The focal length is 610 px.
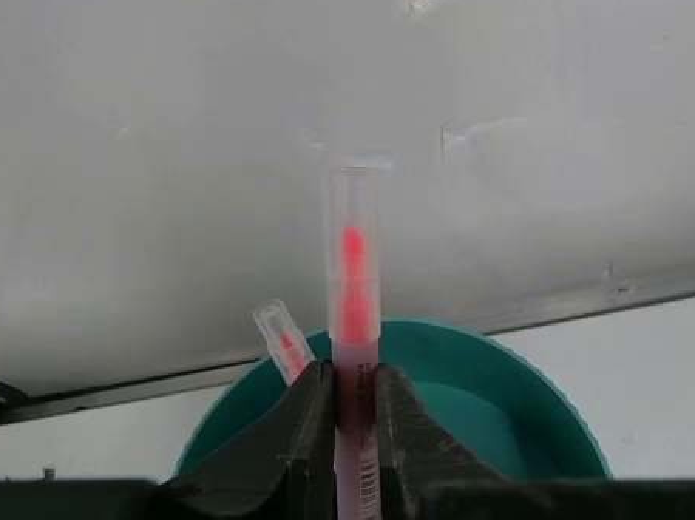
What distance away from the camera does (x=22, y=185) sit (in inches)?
9.18

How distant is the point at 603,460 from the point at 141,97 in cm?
18.7

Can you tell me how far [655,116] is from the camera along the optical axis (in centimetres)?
23.3

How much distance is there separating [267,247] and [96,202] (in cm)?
7.3

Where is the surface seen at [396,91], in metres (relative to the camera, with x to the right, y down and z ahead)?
(0.017, -0.058, 0.213)

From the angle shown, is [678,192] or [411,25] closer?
[411,25]

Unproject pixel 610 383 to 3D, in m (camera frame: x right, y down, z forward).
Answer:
(0.126, 0.059, 0.278)

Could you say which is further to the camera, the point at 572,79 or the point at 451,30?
the point at 572,79

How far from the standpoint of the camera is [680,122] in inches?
9.37

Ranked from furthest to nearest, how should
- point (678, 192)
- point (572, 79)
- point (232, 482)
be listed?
point (678, 192) → point (572, 79) → point (232, 482)

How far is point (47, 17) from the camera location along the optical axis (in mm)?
181

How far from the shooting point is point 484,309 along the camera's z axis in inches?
13.10

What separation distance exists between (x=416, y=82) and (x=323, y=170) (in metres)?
0.051

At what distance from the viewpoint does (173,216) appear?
10.03 inches

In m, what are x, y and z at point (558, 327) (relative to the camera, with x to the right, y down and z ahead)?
(0.107, 0.034, 0.298)

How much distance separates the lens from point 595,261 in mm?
314

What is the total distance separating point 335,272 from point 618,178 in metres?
0.179

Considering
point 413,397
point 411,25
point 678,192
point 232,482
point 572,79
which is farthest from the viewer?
point 678,192

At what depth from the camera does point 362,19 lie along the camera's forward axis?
19.0 cm

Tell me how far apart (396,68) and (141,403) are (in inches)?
8.73

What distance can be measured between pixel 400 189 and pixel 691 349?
16.3 centimetres

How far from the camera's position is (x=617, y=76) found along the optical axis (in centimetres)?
21.6

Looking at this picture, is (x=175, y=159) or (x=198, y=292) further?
(x=198, y=292)
